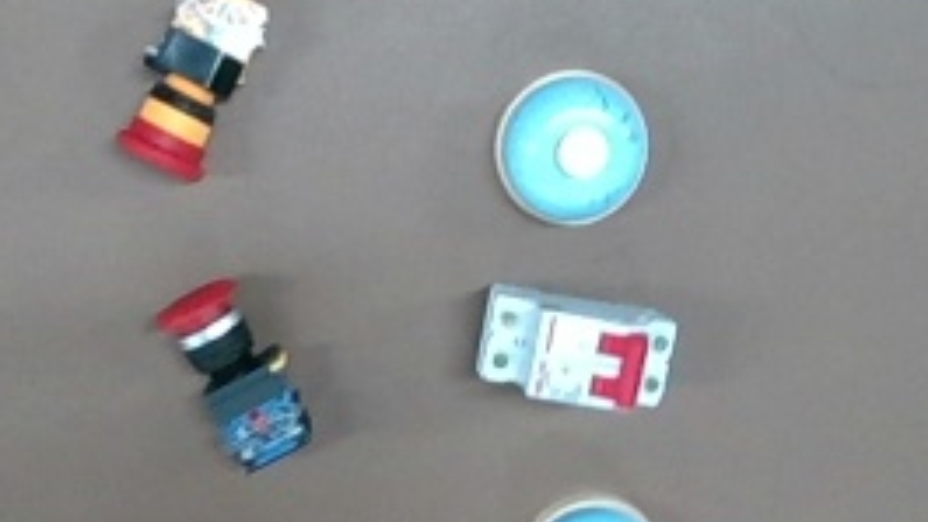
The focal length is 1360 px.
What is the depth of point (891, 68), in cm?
57.8
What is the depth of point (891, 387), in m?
0.616
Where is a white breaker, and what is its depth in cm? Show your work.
Pixel: (600, 355)
Edges: (567, 401), (584, 301)
Apparent span = sqrt((584 - 567)^2 + (401 - 301)^2) = 101 px
True span ≈ 4.1 cm
Depth = focal length * true span / apparent span = 1360 * 4.1 / 101 = 55.2 cm
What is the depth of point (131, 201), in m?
0.581
